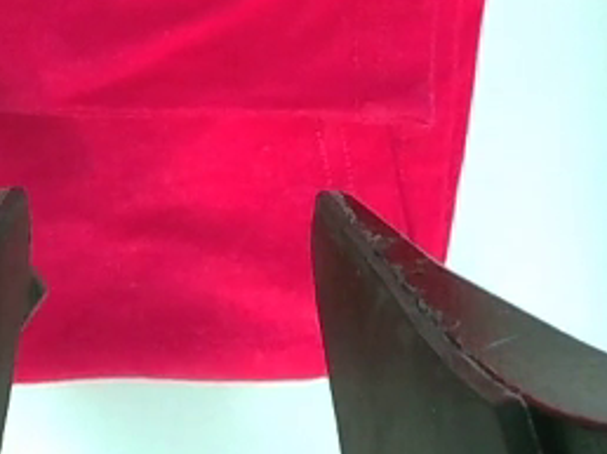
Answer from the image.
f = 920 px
The distance from the camera to the point at (142, 168) is 29 cm.
Measured from the camera, the point at (90, 358) is 32 cm away.
The depth of the point at (318, 118) is 28 cm.
Looking at the point at (377, 452) and the point at (248, 405), what sits nearer the lens is the point at (377, 452).
Of the point at (403, 417) and the point at (217, 271), the more distant from the viewpoint is the point at (217, 271).
